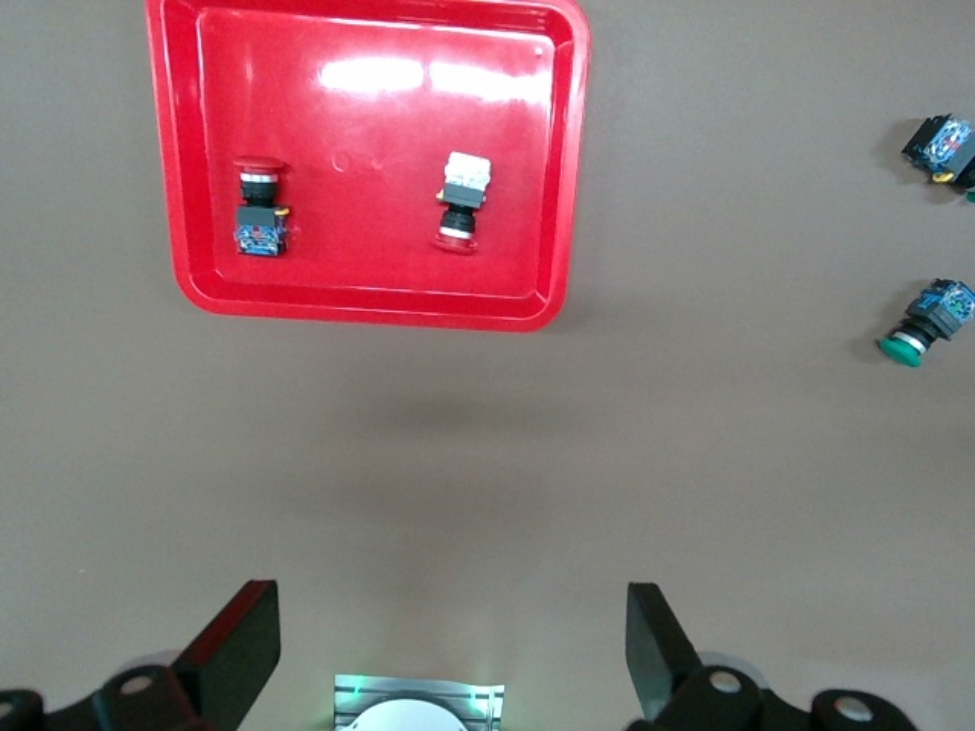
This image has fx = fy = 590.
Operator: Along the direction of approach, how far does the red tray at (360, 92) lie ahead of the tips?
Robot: 34.0 cm.
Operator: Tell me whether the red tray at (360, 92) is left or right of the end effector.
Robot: Looks like left.
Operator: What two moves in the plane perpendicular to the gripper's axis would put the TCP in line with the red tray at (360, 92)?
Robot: Go 9.8 cm left and 26.2 cm up.
